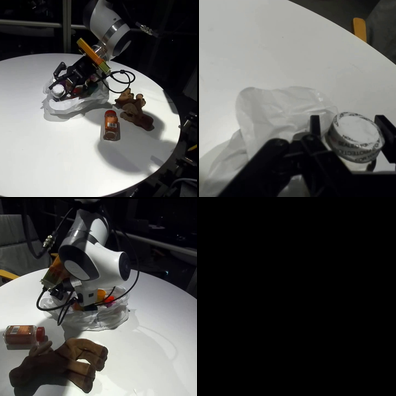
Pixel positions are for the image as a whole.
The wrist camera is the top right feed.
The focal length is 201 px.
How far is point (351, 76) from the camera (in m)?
0.34
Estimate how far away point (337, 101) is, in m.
0.29
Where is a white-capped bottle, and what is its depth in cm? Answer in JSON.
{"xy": [359, 131], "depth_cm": 14.4}
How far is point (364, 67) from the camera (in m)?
0.38
